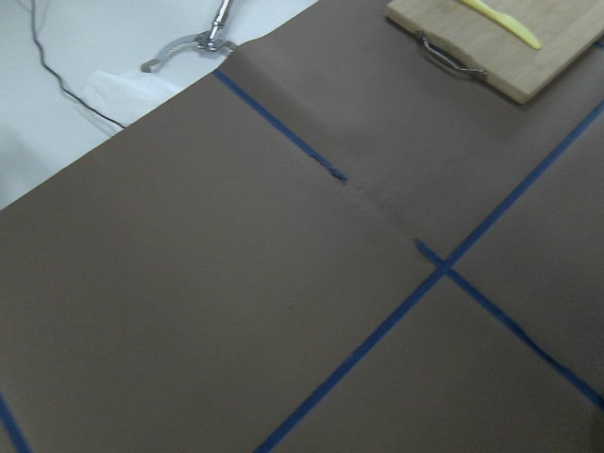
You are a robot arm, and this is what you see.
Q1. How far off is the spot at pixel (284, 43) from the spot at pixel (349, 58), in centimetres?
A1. That's roughly 8.3 centimetres.

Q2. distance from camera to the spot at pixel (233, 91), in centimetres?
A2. Looks like 51.0 centimetres.

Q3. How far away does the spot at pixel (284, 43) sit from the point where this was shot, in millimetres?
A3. 548 millimetres.

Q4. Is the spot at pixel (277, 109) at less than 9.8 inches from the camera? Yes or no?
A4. No

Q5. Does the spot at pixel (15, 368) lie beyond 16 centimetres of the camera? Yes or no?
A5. Yes

